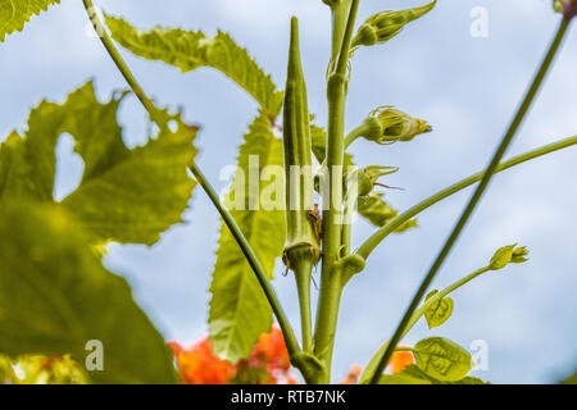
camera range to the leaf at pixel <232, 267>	57.7 centimeters.
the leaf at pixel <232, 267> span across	3.9 centimeters.
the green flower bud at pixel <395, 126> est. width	1.8 centimeters.
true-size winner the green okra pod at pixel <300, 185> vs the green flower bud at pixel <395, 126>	The green okra pod.
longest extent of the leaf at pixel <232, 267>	16.4 centimeters.
